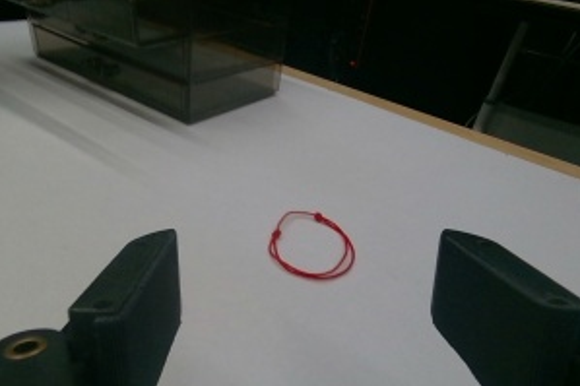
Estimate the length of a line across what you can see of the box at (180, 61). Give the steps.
True span ≈ 24.3 cm
Endpoints: (49, 61), (282, 61)
Span in the image = 282 − 49 = 233 px
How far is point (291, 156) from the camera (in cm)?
33.9
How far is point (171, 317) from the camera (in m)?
0.09
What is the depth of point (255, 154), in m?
0.33
